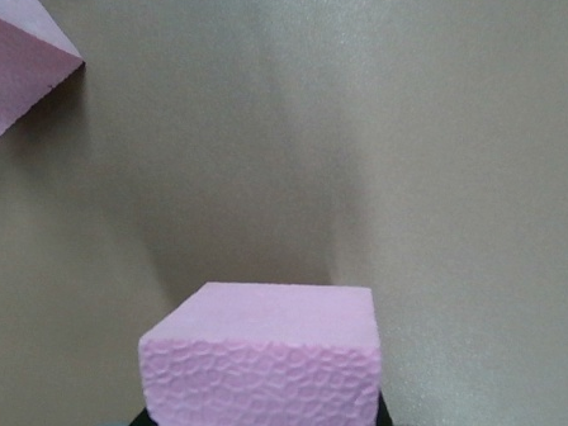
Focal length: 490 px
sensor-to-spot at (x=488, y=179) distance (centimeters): 20.2
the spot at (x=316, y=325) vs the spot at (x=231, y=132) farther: spot at (x=231, y=132)
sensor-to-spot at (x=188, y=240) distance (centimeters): 21.4
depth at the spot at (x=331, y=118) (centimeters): 20.5
